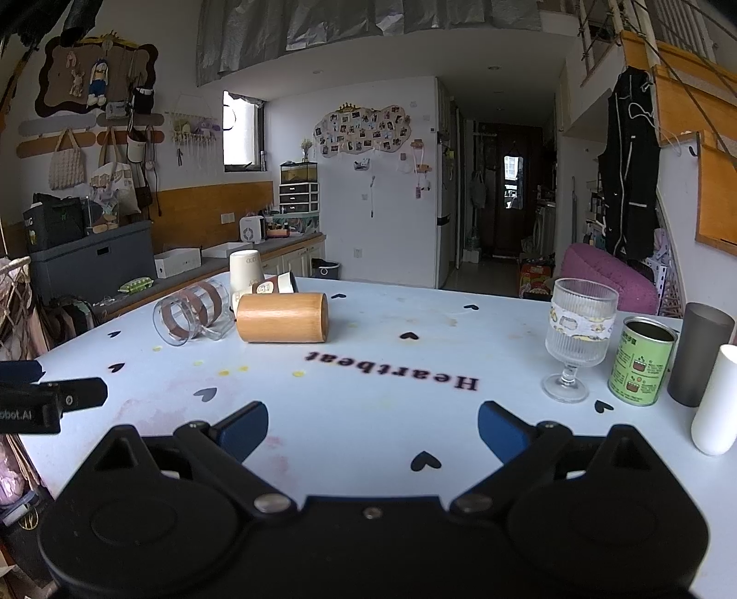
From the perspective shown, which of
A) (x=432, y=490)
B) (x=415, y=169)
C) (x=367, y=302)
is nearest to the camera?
(x=432, y=490)

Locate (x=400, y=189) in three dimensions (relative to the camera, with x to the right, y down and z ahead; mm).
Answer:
(196, -1072, 2666)

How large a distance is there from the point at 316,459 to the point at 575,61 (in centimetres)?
218.2

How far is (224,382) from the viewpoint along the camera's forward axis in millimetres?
362

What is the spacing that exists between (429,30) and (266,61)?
3.487ft

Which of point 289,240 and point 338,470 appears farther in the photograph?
point 289,240

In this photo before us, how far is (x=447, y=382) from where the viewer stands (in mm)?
361

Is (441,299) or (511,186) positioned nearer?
(441,299)

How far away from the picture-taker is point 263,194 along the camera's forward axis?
9.594 ft

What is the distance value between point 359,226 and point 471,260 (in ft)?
5.59

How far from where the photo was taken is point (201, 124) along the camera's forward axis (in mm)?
2065

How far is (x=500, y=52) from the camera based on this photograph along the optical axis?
1589mm

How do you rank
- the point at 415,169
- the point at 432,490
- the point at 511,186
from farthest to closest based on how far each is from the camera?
the point at 511,186
the point at 415,169
the point at 432,490

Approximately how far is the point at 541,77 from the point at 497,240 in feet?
8.04

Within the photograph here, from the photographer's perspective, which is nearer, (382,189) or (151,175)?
(151,175)

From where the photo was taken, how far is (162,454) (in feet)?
0.24

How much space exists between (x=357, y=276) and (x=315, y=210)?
2.299ft

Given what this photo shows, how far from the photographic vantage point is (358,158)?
105.62 inches

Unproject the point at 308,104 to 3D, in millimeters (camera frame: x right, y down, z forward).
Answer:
(-618, -1959, 2631)

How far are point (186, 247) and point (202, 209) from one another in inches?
13.03

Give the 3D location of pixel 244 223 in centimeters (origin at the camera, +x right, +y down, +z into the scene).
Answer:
(-106.1, -77.8, 255.2)

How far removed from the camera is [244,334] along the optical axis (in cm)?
43.1

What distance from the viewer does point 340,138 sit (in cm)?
266.6
